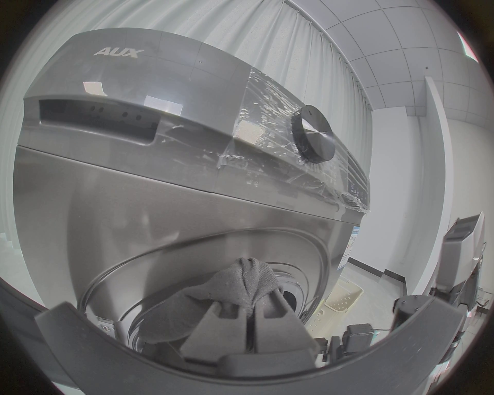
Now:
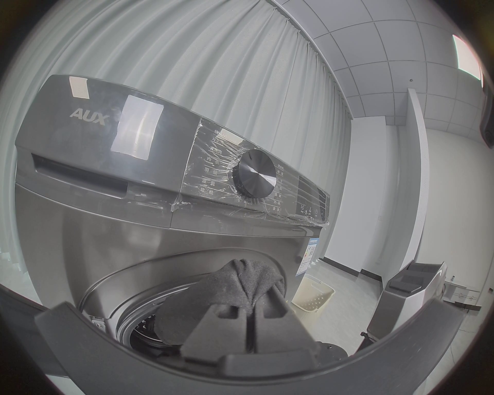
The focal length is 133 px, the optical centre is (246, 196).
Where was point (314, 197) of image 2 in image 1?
[360, 177]
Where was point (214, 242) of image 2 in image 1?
[268, 218]
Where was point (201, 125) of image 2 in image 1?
[253, 72]
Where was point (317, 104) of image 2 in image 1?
[337, 94]
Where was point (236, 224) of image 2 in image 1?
[293, 196]
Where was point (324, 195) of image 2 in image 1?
[366, 178]
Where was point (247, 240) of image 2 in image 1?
[303, 219]
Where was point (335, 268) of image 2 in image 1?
[358, 268]
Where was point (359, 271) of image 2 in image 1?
[382, 272]
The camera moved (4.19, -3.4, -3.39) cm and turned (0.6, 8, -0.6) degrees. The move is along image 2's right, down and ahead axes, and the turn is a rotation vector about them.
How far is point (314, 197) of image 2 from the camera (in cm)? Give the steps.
Same point in image 1: (360, 177)
Lens distortion: too large to triangulate
Estimated depth ≈ 28.0 cm
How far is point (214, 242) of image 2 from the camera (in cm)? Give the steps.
Same point in image 1: (268, 218)
Lens distortion: small
With the camera's turn undone = (268, 218) rotated by (-0.6, -8, 0.6) degrees = (249, 219)
Parallax in x = 249 - 214 = 35 px
Pixels from centre = 249 - 246 = 3 px
Depth = (focal length × move right - pixels from centre × move ahead) / parallax = (133 × 4.19 - 3 × (-3.39)) / 35 = (557.27 - (-10.17)) / 35 = 567.44 / 35 = 16.2 cm
